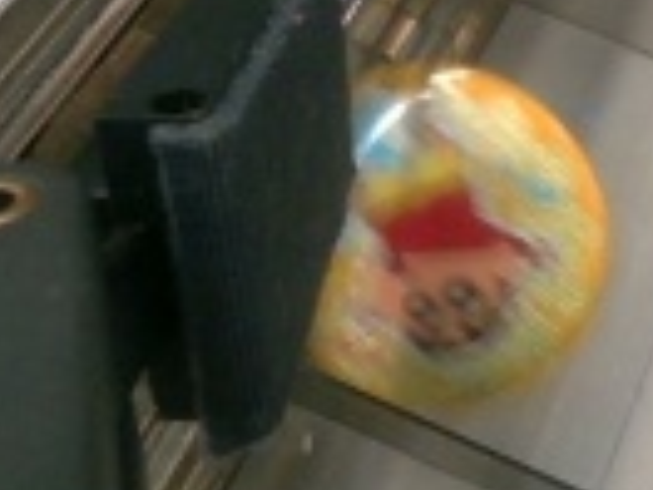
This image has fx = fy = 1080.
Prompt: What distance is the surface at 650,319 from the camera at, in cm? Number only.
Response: 18.2

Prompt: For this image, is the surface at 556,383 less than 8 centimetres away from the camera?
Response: Nope

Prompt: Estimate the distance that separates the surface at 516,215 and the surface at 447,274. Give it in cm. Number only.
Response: 1.3

